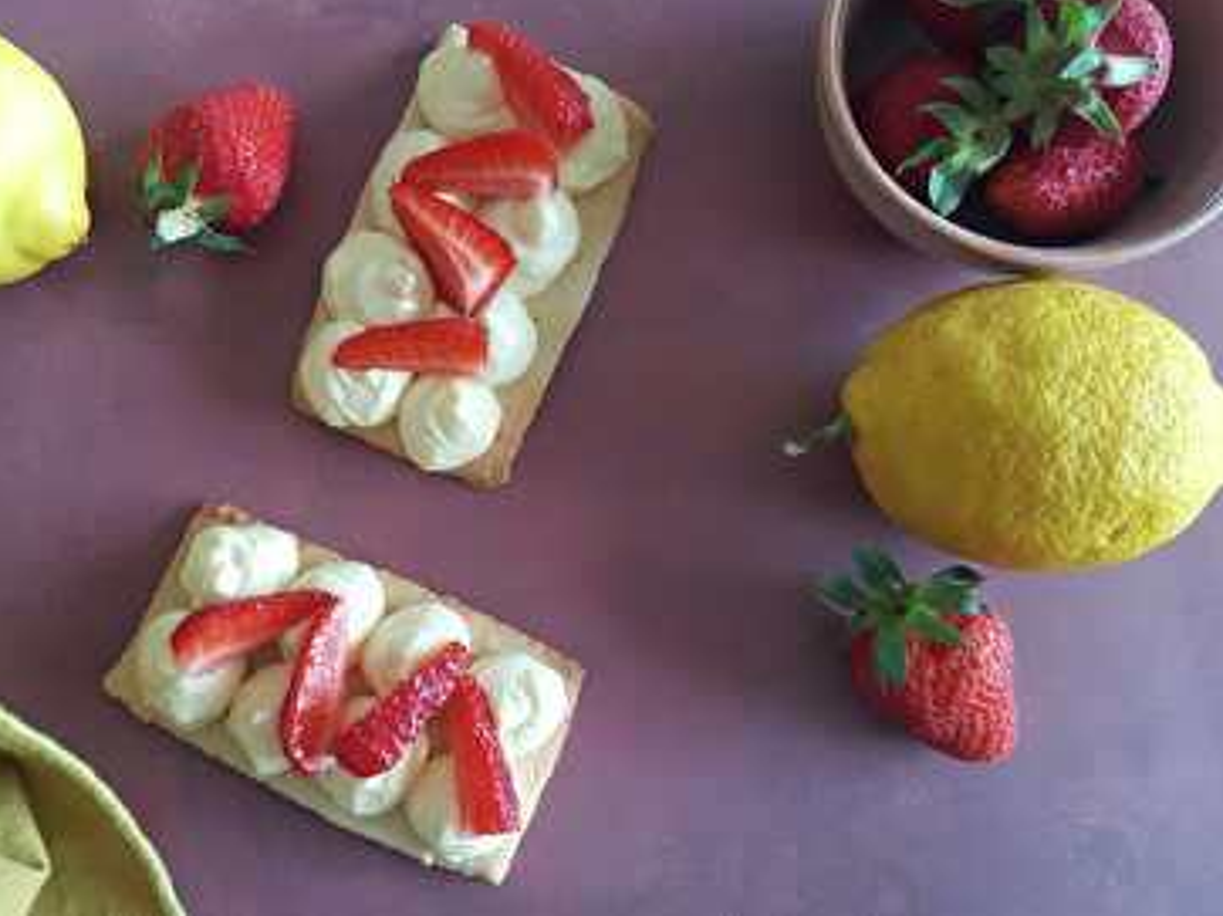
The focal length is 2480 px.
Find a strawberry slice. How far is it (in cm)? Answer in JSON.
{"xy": [315, 691], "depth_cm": 52.2}
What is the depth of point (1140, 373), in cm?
48.9
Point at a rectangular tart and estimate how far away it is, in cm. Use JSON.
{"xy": [305, 785], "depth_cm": 53.5}
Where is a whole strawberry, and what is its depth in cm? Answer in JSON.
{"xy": [930, 657], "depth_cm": 51.7}
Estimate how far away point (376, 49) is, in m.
0.564
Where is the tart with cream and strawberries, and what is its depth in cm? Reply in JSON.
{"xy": [353, 691], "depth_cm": 53.5}
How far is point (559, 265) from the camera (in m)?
0.545
